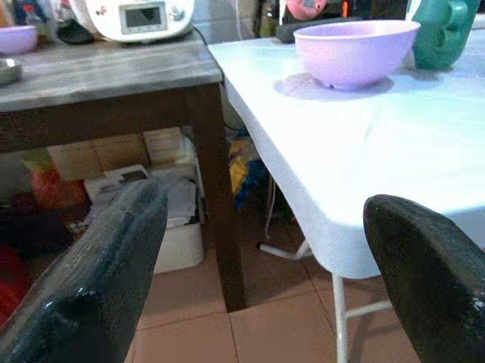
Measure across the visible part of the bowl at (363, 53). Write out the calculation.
Real size ≈ 12.1 cm
Edge pixels: (300, 59), (409, 50)
Size in pixels = sqrt((409 - 300)^2 + (59 - 50)^2) = 109 px
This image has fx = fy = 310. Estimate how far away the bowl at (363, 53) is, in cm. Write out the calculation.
Distance from the camera = focal length * real size / size in pixels = 310 * 12.1 / 109 = 34.4 cm
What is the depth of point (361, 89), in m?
0.377
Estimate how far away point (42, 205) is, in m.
1.112
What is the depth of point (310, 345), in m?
0.825
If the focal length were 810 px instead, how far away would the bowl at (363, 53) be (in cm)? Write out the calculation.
Distance from the camera = focal length * real size / size in pixels = 810 * 12.1 / 109 = 89.9 cm
